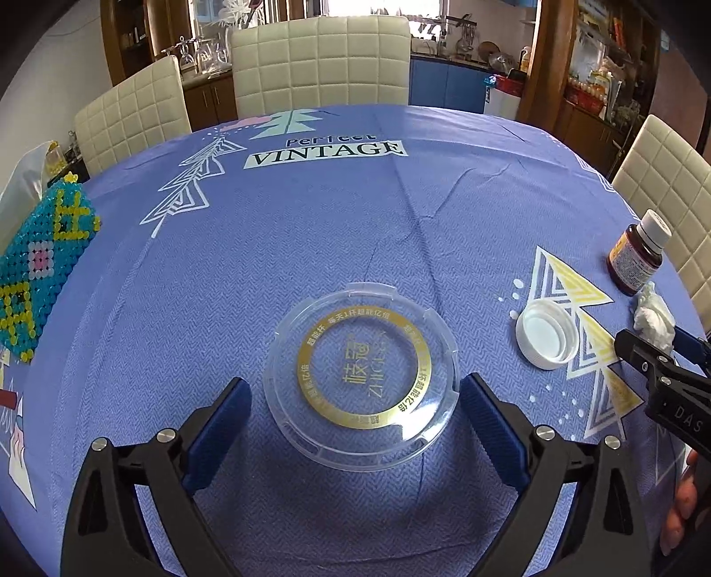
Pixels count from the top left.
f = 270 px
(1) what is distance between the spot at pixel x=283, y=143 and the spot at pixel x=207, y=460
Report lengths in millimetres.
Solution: 316
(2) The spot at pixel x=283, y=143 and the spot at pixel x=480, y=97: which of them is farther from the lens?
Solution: spot at pixel x=480, y=97
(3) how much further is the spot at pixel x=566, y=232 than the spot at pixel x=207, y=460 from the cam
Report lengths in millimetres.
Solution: 115
